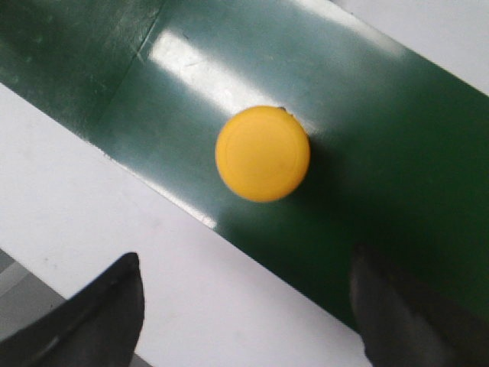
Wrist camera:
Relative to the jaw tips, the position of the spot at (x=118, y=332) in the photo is lower.
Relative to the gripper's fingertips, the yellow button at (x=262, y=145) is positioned 0.005 m right, 0.030 m up and 0.044 m forward.
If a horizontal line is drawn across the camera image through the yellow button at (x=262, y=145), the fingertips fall below it.
